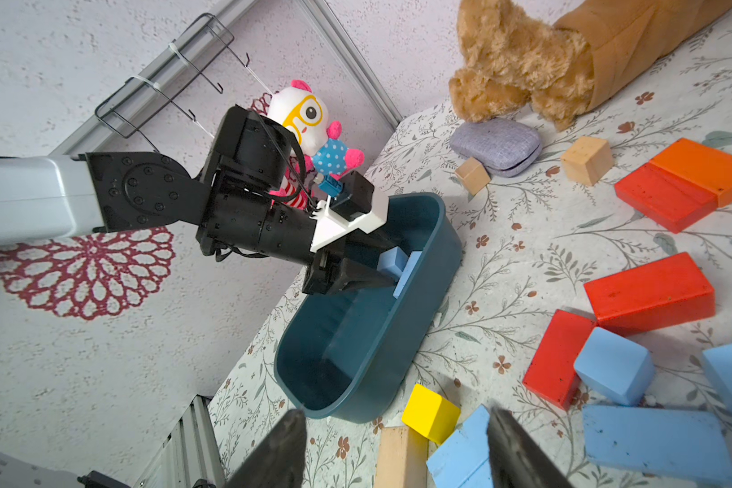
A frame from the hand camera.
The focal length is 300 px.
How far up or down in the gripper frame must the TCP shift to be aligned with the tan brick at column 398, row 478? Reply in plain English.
In the gripper frame, the vertical correction needed to align with the tan brick at column 398, row 478 is 14.5 centimetres down.
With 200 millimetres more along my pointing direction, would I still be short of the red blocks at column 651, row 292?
no
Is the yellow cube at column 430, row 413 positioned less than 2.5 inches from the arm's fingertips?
no
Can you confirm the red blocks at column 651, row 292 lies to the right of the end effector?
yes
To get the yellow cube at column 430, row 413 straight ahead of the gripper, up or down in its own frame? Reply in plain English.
For pointing at the yellow cube at column 430, row 413, the required vertical shift in the gripper's own frame is down.
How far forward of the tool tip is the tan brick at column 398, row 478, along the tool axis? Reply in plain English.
Projected onto the approach axis, the distance from the fingertips to the tan brick at column 398, row 478 comes to 6.6 centimetres.
